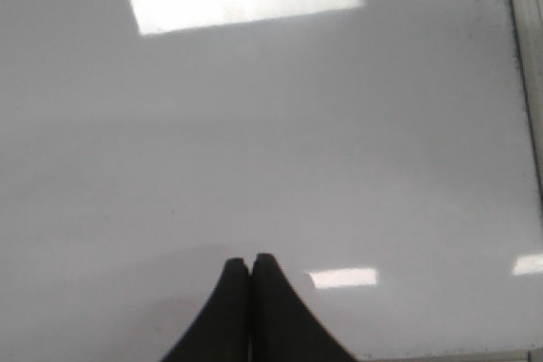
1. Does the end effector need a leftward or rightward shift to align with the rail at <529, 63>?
right
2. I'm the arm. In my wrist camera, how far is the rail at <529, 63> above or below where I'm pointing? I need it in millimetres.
44 millimeters up
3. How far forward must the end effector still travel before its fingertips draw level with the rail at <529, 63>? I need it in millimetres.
89 millimeters
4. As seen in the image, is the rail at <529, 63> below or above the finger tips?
above
